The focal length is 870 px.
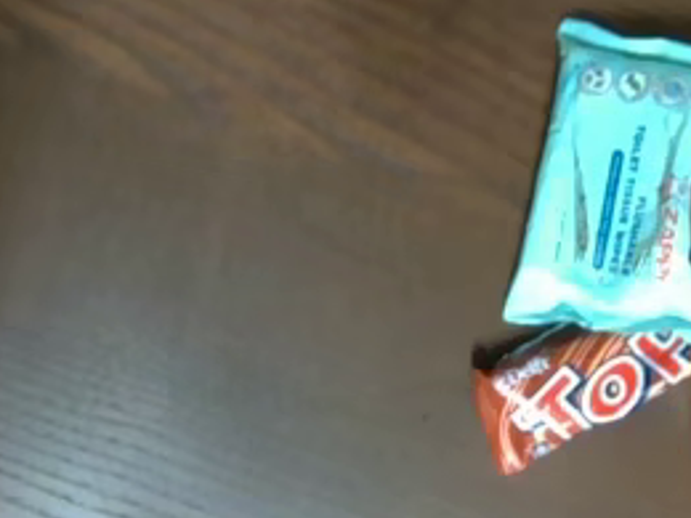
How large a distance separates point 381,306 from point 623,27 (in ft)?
0.534

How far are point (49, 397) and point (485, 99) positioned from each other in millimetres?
219

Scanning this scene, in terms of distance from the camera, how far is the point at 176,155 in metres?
0.362

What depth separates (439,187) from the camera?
0.370 metres

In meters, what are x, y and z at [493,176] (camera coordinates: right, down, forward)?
(0.065, -0.035, 0.372)

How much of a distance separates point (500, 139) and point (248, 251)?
0.387 feet

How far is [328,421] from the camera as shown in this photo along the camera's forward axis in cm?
36.9

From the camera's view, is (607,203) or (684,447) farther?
(684,447)

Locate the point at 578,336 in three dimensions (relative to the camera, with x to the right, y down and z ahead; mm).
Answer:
(99, 33, 357)

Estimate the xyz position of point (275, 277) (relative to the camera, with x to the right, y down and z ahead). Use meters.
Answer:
(-0.028, 0.008, 0.366)

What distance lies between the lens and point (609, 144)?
343 mm

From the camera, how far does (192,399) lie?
1.195 ft

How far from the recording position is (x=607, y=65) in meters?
0.347

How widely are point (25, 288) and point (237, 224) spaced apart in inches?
3.45

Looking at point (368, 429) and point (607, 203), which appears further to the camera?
point (368, 429)

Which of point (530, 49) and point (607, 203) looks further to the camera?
point (530, 49)

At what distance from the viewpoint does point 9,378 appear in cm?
35.8

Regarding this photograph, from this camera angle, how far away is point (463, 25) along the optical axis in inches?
14.56

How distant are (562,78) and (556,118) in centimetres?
1.7

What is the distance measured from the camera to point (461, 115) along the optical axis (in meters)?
0.370

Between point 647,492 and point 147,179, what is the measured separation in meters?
0.259
